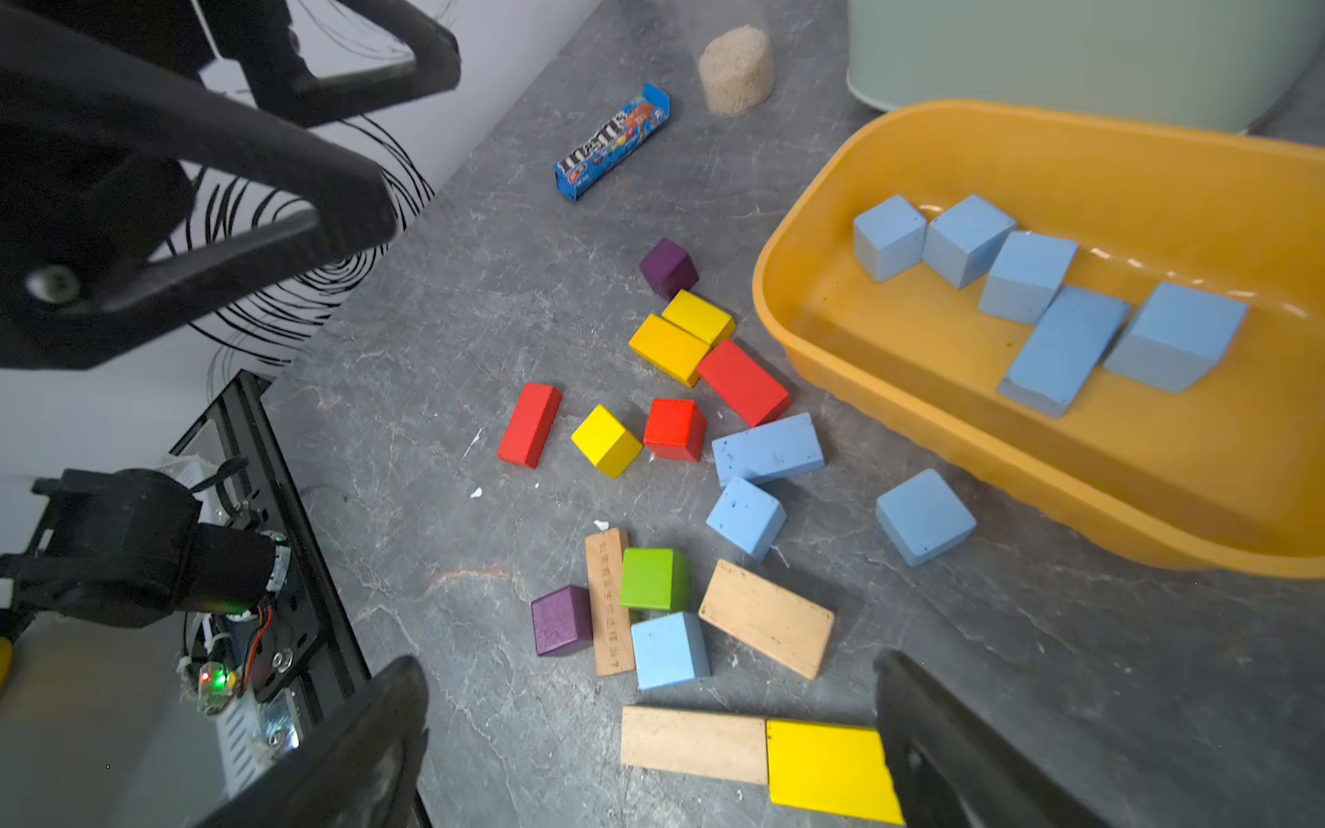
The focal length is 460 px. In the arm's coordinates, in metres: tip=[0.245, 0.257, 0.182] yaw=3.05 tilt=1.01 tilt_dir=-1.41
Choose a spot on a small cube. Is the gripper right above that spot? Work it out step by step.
Small cube: at (746, 517)
Spot straight below the gripper: (777, 680)
Offset right in the image ~ -0.003 m
Offset up in the image ~ 0.071 m
Image right, in the arm's axes = (cos(yaw), sin(yaw)) = (cos(3.05), sin(3.05)) = (-0.996, 0.091)
Image up, in the arm's axes = (-sin(yaw), cos(yaw)) = (-0.091, -0.996)
Move = offset right * image right + offset up * image up = -0.003 * (-0.996, 0.091) + 0.071 * (-0.091, -0.996) = (-0.003, -0.071) m
Target = tip + move = (0.245, 0.257) + (-0.003, -0.071) = (0.242, 0.186) m
Distance to move = sqrt((-0.003)**2 + (-0.071)**2) = 0.071 m
Lined up (within 0.02 m)? 0.071 >= 0.02, so no
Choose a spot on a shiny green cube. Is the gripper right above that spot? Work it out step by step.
Shiny green cube: at (652, 577)
Spot straight below the gripper: (777, 680)
Offset right in the image ~ -0.056 m
Offset up in the image ~ 0.046 m
Image right, in the arm's axes = (cos(yaw), sin(yaw)) = (cos(3.05), sin(3.05)) = (-0.996, 0.091)
Image up, in the arm's axes = (-sin(yaw), cos(yaw)) = (-0.091, -0.996)
Move = offset right * image right + offset up * image up = -0.056 * (-0.996, 0.091) + 0.046 * (-0.091, -0.996) = (0.052, -0.051) m
Target = tip + move = (0.245, 0.257) + (0.052, -0.051) = (0.297, 0.206) m
Distance to move = sqrt(0.052**2 + (-0.051)**2) = 0.073 m
Lined up (within 0.02 m)? 0.073 >= 0.02, so no
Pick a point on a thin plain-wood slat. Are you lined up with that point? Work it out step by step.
Thin plain-wood slat: at (611, 602)
Spot straight below the gripper: (777, 680)
Offset right in the image ~ -0.089 m
Offset up in the image ~ 0.037 m
Image right, in the arm's axes = (cos(yaw), sin(yaw)) = (cos(3.05), sin(3.05)) = (-0.996, 0.091)
Image up, in the arm's axes = (-sin(yaw), cos(yaw)) = (-0.091, -0.996)
Move = offset right * image right + offset up * image up = -0.089 * (-0.996, 0.091) + 0.037 * (-0.091, -0.996) = (0.085, -0.045) m
Target = tip + move = (0.245, 0.257) + (0.085, -0.045) = (0.330, 0.212) m
Distance to move = sqrt(0.085**2 + (-0.045)**2) = 0.096 m
Lined up (within 0.02 m)? 0.096 >= 0.02, so no
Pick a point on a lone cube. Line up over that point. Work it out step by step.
Lone cube: at (925, 517)
Spot straight below the gripper: (777, 680)
Offset right in the image ~ 0.080 m
Offset up in the image ~ 0.063 m
Image right, in the arm's axes = (cos(yaw), sin(yaw)) = (cos(3.05), sin(3.05)) = (-0.996, 0.091)
Image up, in the arm's axes = (-sin(yaw), cos(yaw)) = (-0.091, -0.996)
Move = offset right * image right + offset up * image up = 0.080 * (-0.996, 0.091) + 0.063 * (-0.091, -0.996) = (-0.085, -0.055) m
Target = tip + move = (0.245, 0.257) + (-0.085, -0.055) = (0.160, 0.202) m
Distance to move = sqrt((-0.085)**2 + (-0.055)**2) = 0.101 m
Already lined up (within 0.02 m)? 0.101 >= 0.02, so no
